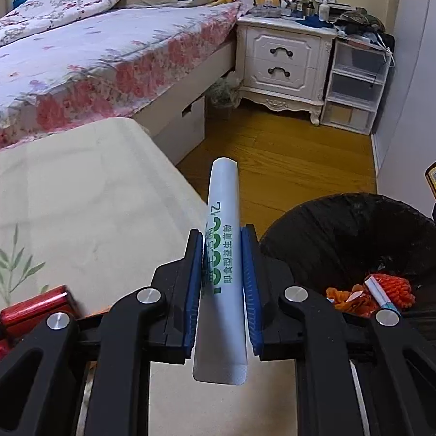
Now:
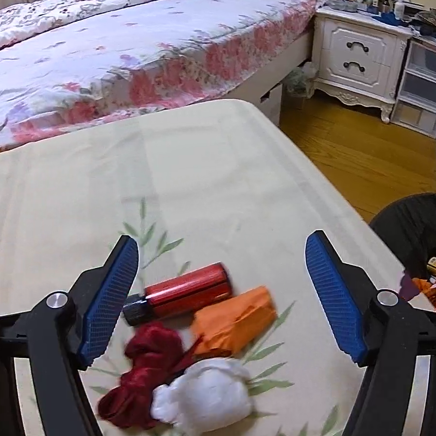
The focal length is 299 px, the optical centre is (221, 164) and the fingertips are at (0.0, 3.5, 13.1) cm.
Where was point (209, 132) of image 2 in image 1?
[87, 153]
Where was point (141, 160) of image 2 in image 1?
[22, 187]
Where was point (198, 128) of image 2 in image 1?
[78, 150]
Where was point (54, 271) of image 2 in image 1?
out of view
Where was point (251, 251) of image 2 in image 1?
[106, 272]
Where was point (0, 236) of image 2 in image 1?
out of view
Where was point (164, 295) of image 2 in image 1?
[14, 317]
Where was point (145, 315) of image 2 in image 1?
[1, 336]
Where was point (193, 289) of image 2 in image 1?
[37, 311]
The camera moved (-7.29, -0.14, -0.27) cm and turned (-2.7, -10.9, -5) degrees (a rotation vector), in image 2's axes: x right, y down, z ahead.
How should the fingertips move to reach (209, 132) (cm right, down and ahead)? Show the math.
In image 1: (87, 153)
Lens distortion: too large to triangulate
Estimated depth ≈ 33.2 cm
Right of the camera = (x - centre x) * depth / focal length = (209 - 221) * 33.2 / 299 = -1.3 cm
Down from the camera = (y - centre y) * depth / focal length = (132 - 164) * 33.2 / 299 = -3.6 cm
From the fingertips = (right, down, depth) - fingertips = (-1.3, -3.6, 33.2) - (0.0, 3.5, 13.1) = (-1.3, -7.1, 20.1) cm
Between the fingers? no
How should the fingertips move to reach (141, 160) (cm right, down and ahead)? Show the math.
In image 1: (22, 187)
Lens distortion: too large to triangulate
Estimated depth ≈ 29.7 cm
Right of the camera ≈ -8.1 cm
Down from the camera ≈ -0.4 cm
From the fingertips = (right, down, depth) - fingertips = (-8.1, -0.4, 29.7) - (0.0, 3.5, 13.1) = (-8.1, -3.9, 16.6) cm
Between the fingers? no
